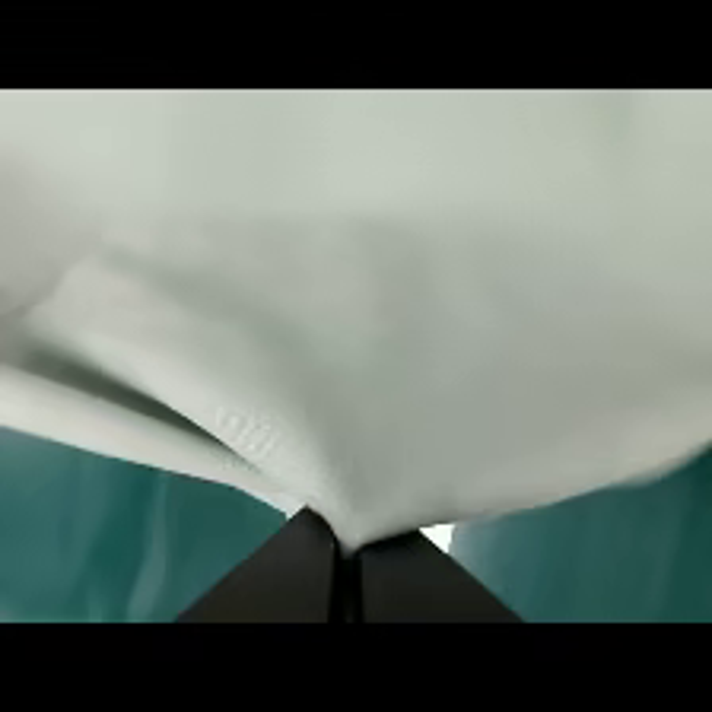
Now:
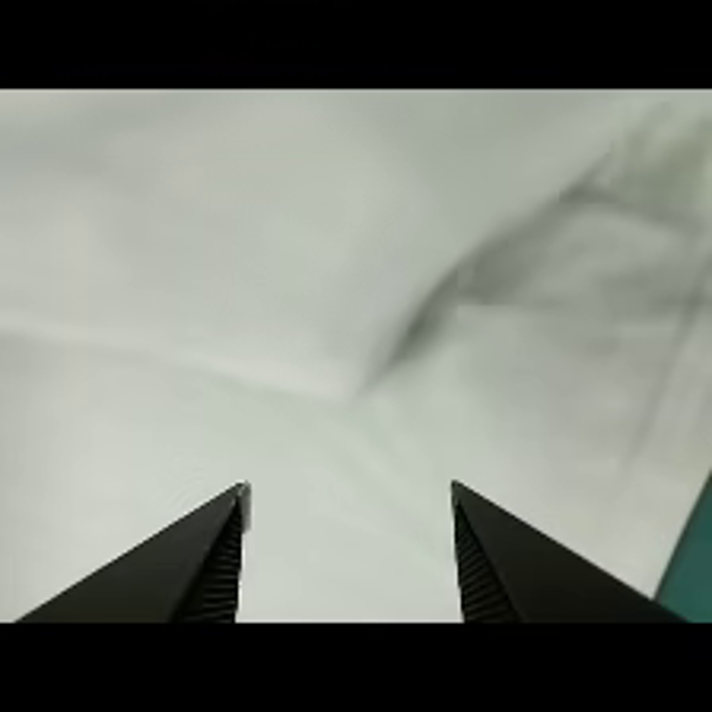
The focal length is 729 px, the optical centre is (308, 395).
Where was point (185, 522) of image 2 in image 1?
on the gripper
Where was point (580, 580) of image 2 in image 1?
on the gripper
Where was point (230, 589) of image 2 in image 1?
on the gripper
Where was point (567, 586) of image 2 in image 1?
on the gripper
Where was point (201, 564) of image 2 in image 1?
on the gripper
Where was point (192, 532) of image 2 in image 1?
on the gripper
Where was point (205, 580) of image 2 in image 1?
on the gripper
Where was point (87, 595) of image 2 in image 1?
on the gripper
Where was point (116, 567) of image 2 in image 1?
on the gripper
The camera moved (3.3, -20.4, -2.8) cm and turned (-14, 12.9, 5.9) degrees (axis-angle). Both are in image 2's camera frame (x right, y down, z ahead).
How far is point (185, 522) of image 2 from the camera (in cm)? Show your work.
Match in image 1: it moves with the camera, so can't triangulate
Estimated depth ~ 14.1 cm
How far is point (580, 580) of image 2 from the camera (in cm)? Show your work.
Match in image 1: it moves with the camera, so can't triangulate
Estimated depth ~ 12.1 cm
